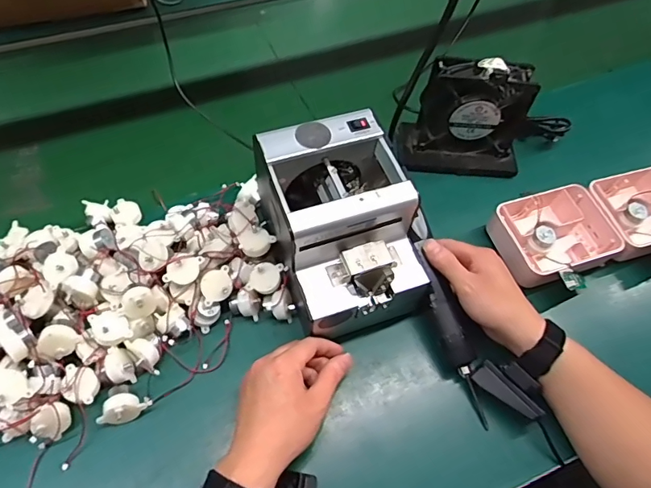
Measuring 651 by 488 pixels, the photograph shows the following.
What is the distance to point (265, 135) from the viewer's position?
1.469ft

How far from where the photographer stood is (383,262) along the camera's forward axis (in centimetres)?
43.9

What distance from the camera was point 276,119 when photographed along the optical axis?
27.71 inches

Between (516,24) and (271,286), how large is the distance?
3.159 feet

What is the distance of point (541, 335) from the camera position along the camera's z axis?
0.44 meters

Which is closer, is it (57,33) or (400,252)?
(400,252)

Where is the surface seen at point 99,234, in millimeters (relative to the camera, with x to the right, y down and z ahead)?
(-239, -10, 493)

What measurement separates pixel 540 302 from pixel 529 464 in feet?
0.57

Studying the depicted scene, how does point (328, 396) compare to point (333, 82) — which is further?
point (333, 82)

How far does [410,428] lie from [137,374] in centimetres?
28.3

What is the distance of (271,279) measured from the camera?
49.3 centimetres

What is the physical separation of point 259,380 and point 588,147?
852mm

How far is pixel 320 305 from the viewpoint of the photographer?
437mm

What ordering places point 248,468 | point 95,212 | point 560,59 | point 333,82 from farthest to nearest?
point 560,59 → point 333,82 → point 95,212 → point 248,468

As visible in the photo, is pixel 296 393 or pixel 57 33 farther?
pixel 57 33

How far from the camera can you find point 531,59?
1.13 meters

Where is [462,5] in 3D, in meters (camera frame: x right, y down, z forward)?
(0.245, -0.429, 0.838)

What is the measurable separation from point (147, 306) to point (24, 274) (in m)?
0.14

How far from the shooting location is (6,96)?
67.6 centimetres

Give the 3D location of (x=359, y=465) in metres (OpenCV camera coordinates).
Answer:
(0.034, 0.219, 0.460)

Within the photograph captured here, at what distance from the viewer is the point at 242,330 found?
1.639 feet

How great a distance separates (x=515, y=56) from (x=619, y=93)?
1.409 ft

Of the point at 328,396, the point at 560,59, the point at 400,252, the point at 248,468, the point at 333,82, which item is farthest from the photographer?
the point at 560,59
